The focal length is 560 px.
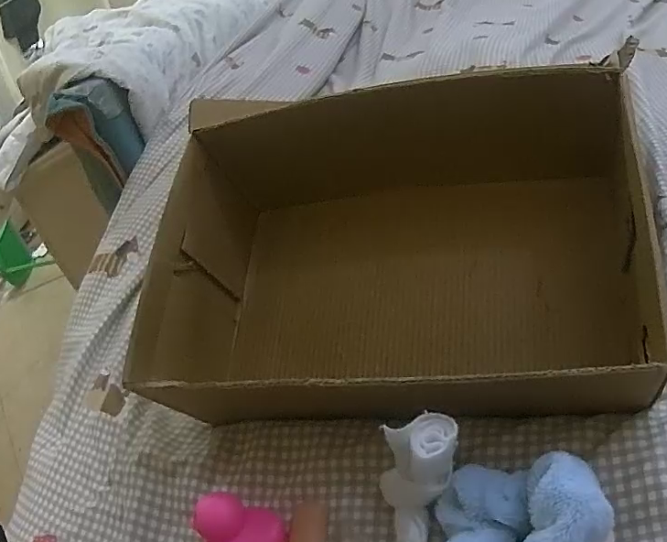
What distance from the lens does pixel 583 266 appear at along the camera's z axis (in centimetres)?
33.6

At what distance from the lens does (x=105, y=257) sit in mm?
619

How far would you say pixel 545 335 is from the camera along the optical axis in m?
0.32

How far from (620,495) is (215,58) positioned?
894 mm

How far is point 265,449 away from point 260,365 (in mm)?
79

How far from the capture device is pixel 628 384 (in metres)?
0.22

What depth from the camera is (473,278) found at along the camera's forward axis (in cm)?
36.1

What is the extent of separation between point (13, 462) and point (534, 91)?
154.5cm

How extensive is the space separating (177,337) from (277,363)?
75 millimetres

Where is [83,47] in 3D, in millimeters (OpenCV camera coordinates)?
(-373, -332, 714)

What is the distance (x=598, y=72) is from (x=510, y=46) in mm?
554

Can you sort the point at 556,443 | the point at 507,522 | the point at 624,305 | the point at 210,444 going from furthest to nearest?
the point at 210,444, the point at 624,305, the point at 556,443, the point at 507,522

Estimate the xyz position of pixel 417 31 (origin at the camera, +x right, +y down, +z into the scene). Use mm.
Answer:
(130, -456, 992)

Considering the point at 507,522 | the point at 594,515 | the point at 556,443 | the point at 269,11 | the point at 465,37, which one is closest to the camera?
the point at 594,515

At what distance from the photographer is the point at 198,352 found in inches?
14.70

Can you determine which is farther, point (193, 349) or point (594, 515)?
point (193, 349)

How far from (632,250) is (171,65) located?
73.1 centimetres

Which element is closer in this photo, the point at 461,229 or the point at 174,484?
the point at 174,484

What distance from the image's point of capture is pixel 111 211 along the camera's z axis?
2.522ft

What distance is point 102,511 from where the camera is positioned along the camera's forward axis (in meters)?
0.35

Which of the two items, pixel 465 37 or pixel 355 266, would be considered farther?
pixel 465 37

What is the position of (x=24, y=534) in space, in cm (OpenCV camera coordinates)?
(-24.5, 17.1, 34.4)

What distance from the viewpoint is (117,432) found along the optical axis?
1.290ft
